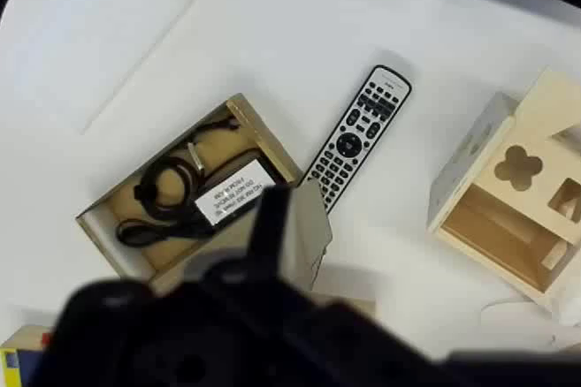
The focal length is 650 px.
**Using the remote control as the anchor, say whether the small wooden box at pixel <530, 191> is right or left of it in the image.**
Right

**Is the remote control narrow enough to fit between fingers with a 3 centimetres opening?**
No

